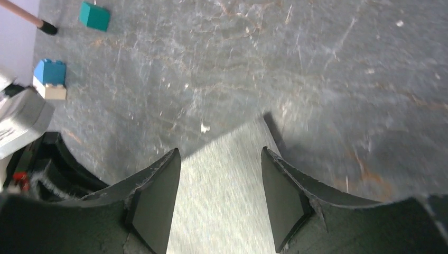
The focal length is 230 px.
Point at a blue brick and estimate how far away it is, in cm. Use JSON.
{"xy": [48, 70], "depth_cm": 38.5}
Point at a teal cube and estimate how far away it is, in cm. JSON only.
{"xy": [94, 15], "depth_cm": 29.1}
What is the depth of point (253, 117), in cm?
18.2
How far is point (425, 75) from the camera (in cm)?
11.9
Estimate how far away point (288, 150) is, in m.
0.167
